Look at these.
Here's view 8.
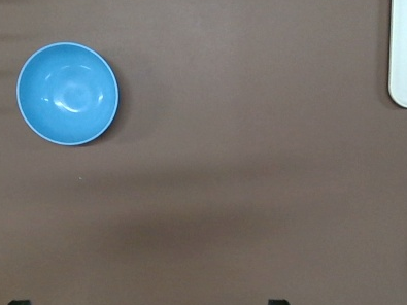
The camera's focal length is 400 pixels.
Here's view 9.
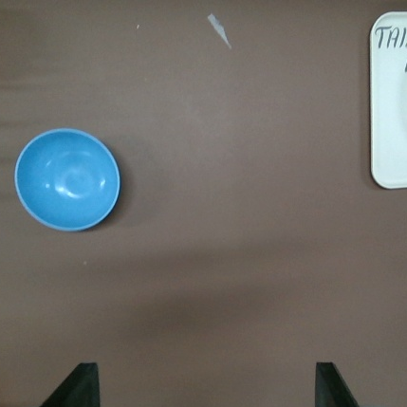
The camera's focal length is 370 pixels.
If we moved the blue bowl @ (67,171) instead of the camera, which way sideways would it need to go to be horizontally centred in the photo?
right
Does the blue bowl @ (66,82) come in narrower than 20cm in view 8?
Yes
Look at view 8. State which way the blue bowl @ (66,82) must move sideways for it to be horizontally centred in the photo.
right
